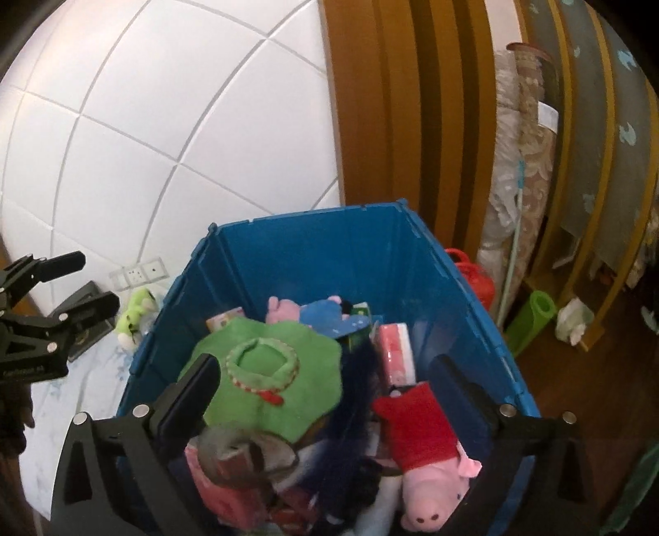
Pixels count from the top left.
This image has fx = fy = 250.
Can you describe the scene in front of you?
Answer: I'm looking down at an open blue plastic bin filled with soft toys, a green hat and other small items. Behind it is a white tiled wall with electrical sockets, next to brown striped panels. On the right there are rolls of material standing upright and a dark wooden floor.
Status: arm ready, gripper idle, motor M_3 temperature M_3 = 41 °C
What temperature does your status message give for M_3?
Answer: 41 °C
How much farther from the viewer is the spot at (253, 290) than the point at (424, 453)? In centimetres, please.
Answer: 38
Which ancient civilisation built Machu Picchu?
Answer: The Inca
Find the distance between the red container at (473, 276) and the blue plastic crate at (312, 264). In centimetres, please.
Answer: 46
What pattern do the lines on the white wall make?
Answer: A diagonal grid of diamond-like tiles
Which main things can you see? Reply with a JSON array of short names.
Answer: ["blue bin", "green hat", "pink pig plush", "yellow-green soft toy", "wall sockets", "white tiled wall", "upright rolls", "red watering can or jug", "dark wooden floor"]
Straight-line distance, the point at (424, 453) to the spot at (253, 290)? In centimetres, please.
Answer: 49
